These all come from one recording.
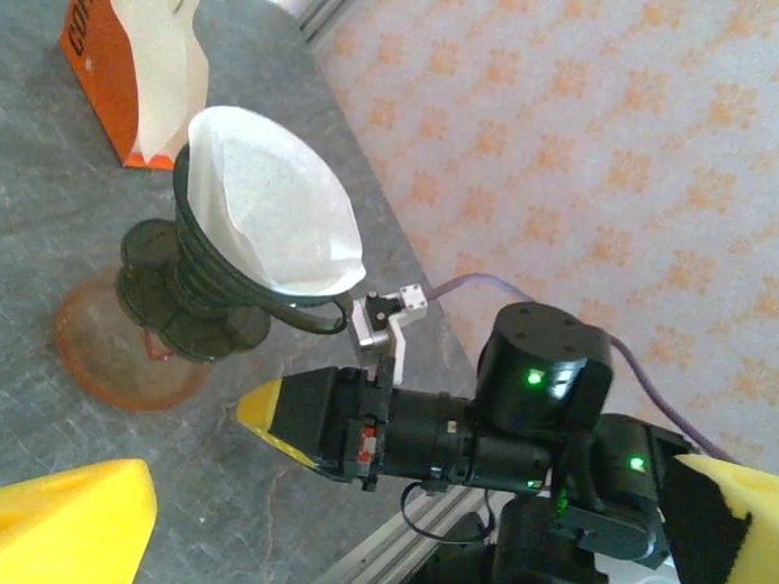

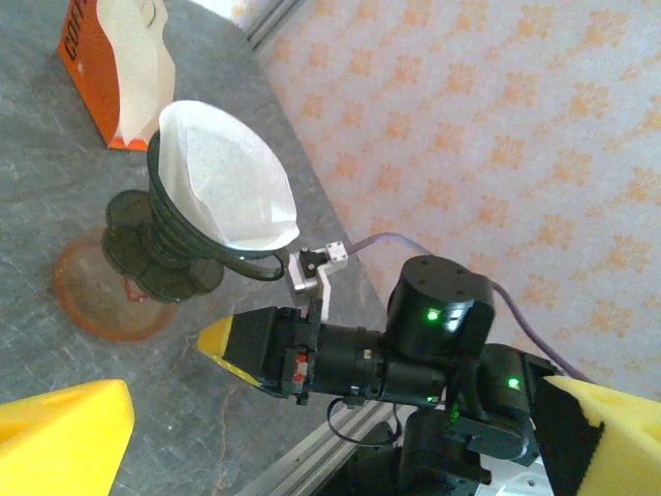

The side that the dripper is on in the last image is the left.
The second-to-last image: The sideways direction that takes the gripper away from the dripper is right.
